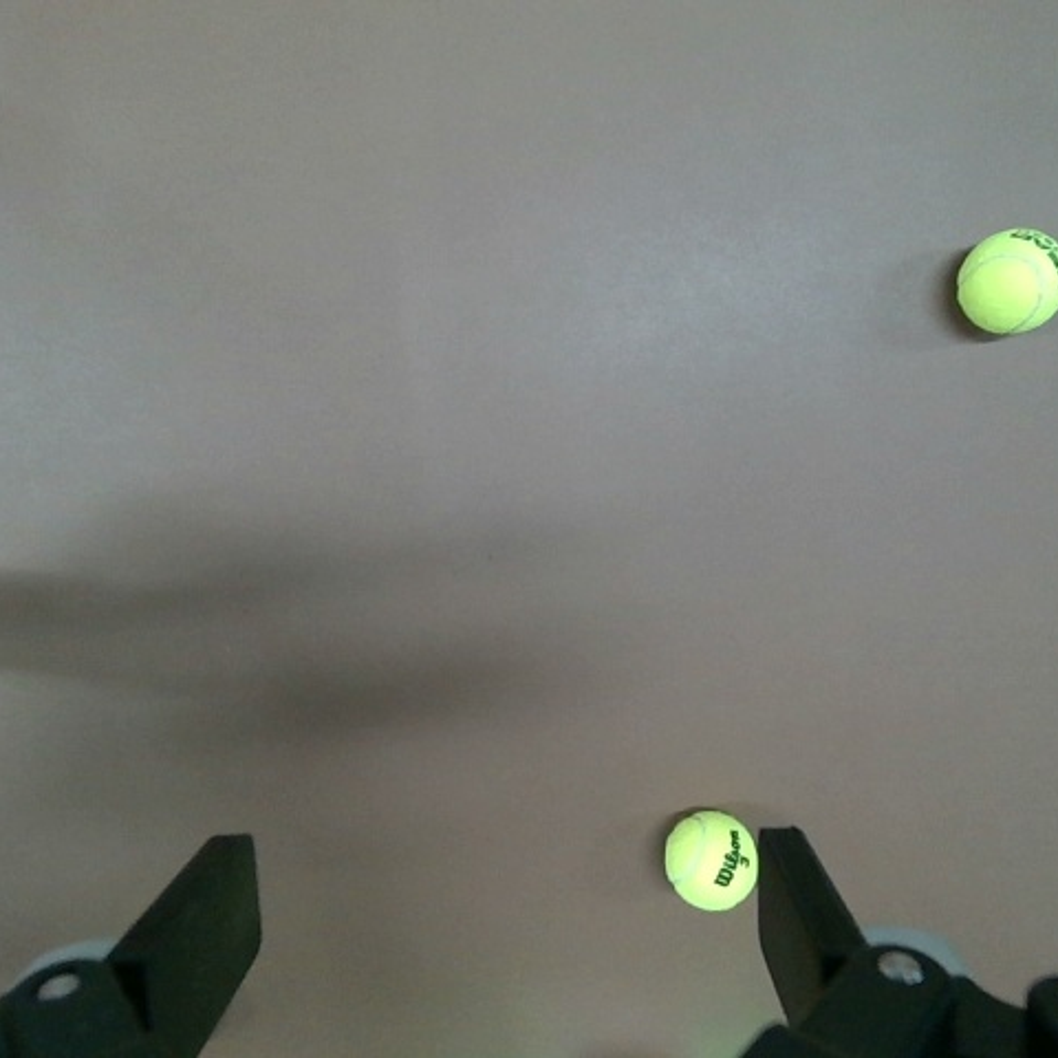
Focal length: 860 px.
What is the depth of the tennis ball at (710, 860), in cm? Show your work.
Real span ≈ 6.9 cm
Endpoints: (710, 810), (710, 911)
Span in pixels = 911 - 810 = 101 px
Depth = focal length * real span / span in pixels = 860 * 6.9 / 101 = 58.8 cm
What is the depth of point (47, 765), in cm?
66.0
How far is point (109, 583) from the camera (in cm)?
63.6
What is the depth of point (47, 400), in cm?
61.6
